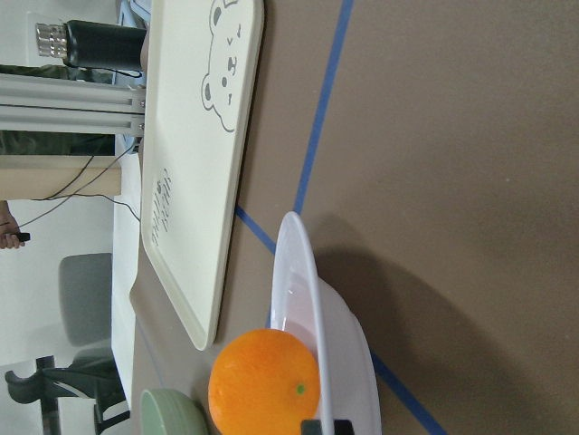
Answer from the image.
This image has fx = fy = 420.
The spot at (330, 333) sits nineteen centimetres from the camera.
Seen from the camera, the spot at (118, 108) lies further off than the spot at (391, 399) by about thirty-three centimetres.
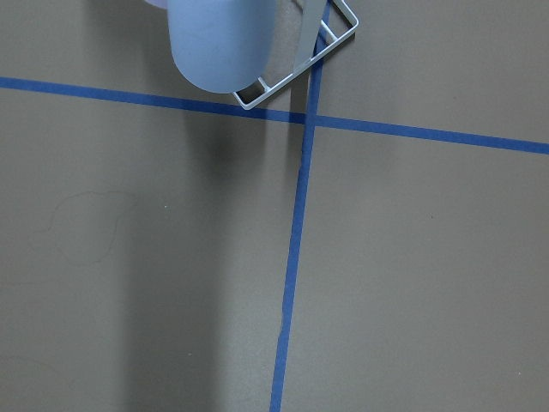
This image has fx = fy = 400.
The spot at (437, 249) sits thirty-seven centimetres from the camera.
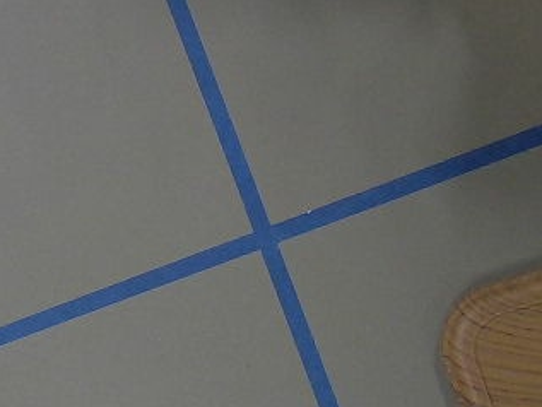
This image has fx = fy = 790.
The spot at (494, 4) sits forty-two centimetres from the camera.
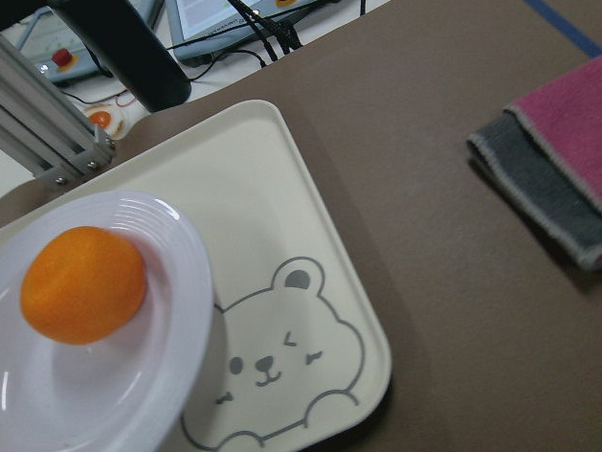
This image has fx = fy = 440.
The spot at (234, 415) sits twenty-five centimetres from the camera.
